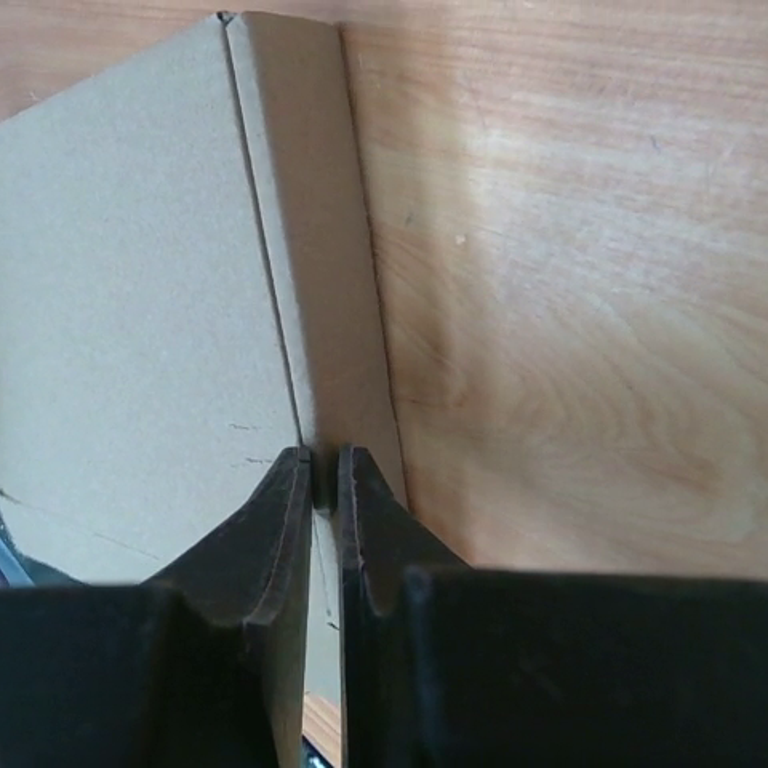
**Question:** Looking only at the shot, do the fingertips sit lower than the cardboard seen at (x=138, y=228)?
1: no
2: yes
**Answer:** 2

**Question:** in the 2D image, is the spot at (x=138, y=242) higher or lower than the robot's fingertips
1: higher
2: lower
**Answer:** 1

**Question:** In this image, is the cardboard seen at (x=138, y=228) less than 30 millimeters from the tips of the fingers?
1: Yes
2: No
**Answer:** 2

